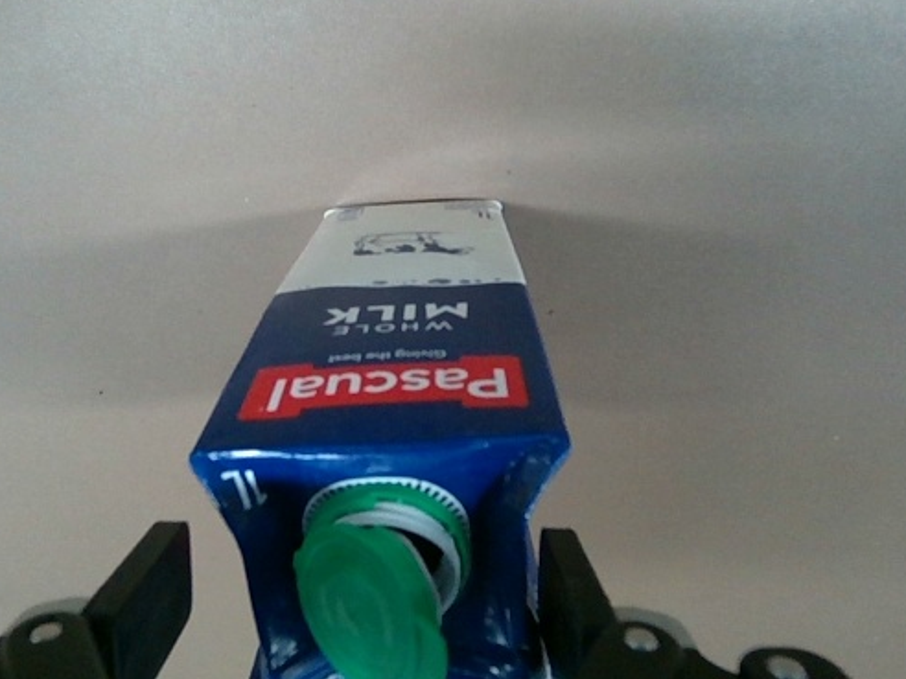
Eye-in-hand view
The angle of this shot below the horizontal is 66°.
